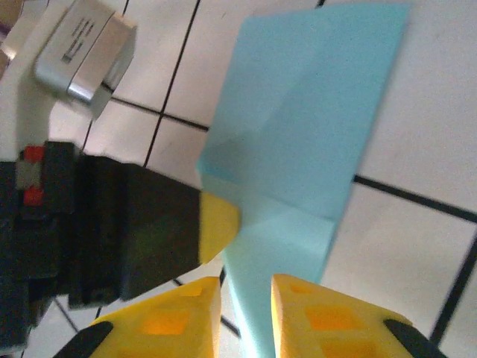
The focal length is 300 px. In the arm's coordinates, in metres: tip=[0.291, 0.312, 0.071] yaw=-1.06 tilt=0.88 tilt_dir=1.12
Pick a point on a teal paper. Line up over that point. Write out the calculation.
Teal paper: at (303, 86)
Going straight down, the gripper lands at: (314, 275)
Offset right in the picture ≈ 0.003 m
Offset up in the picture ≈ 0.097 m
Picture right, in the arm's axes = (cos(yaw), sin(yaw)) = (cos(-1.06), sin(-1.06)) = (0.489, -0.872)
Picture up, in the arm's axes = (-sin(yaw), cos(yaw)) = (0.872, 0.489)
Move = offset right · picture right + offset up · picture up = 0.003 · (0.489, -0.872) + 0.097 · (0.872, 0.489) = (0.086, 0.045) m
Target = tip + move = (0.291, 0.312) + (0.086, 0.045) = (0.377, 0.357) m
Length of the move = √(0.086² + 0.045²) = 0.097 m
Already lined up (within 0.02 m)? 0.097 ≥ 0.02, so no
